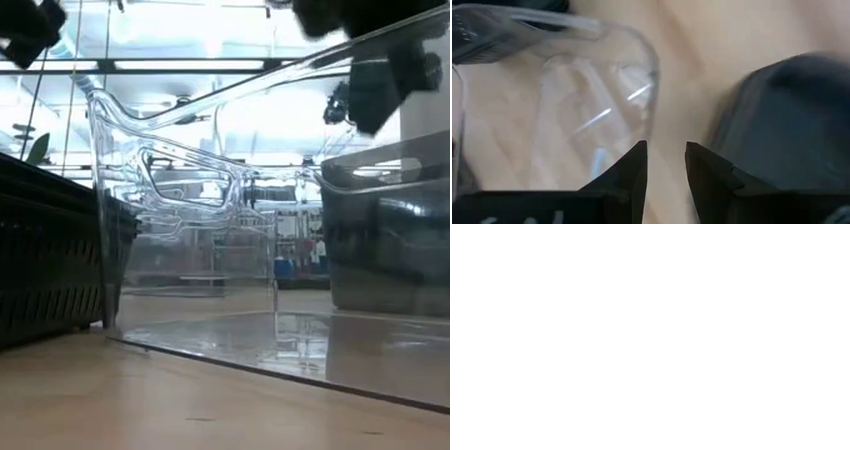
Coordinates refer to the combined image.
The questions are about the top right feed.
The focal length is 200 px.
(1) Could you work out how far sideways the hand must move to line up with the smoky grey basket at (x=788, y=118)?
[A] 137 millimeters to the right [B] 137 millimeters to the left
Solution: [A] 137 millimeters to the right
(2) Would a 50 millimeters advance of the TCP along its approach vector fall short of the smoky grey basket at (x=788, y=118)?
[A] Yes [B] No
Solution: [A] Yes
